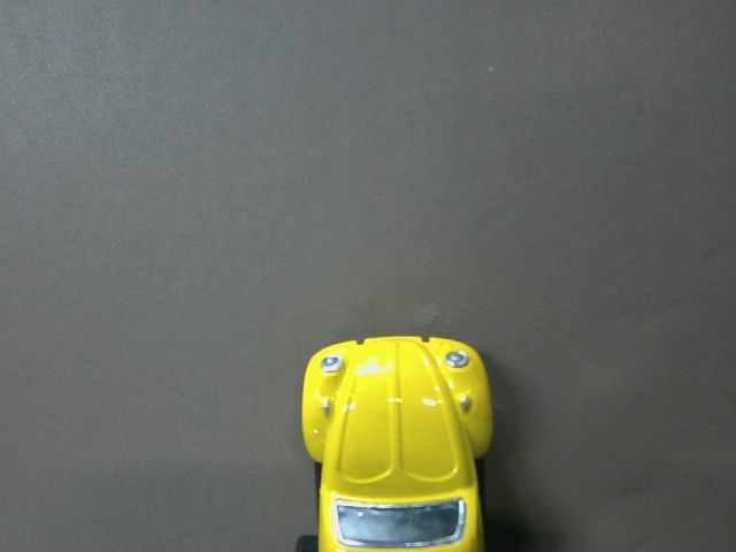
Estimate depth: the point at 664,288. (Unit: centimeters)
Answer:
14.2 cm from the camera.
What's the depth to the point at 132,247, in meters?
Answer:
Its depth is about 0.157 m.
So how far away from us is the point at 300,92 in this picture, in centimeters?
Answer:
The point at 300,92 sits about 15.0 cm away.
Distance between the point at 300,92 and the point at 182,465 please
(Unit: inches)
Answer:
Somewhere around 4.5 in.
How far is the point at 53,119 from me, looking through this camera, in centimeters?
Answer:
About 15.7 cm.
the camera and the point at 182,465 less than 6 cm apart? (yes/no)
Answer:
No
